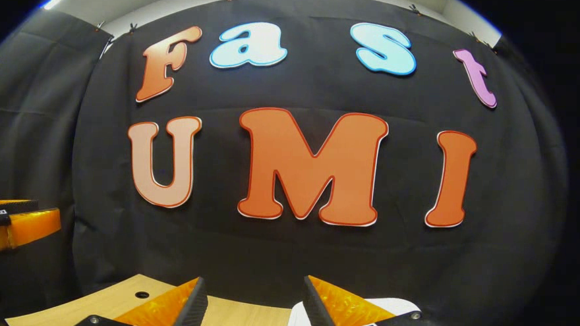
The surface at 107,122 appears at a camera distance of 550 millimetres.
The surface at 246,68 appears at a camera distance of 516 millimetres.
The surface at 101,280 appears at a camera distance of 439 millimetres.
The surface at 277,70 appears at a camera distance of 504 millimetres.
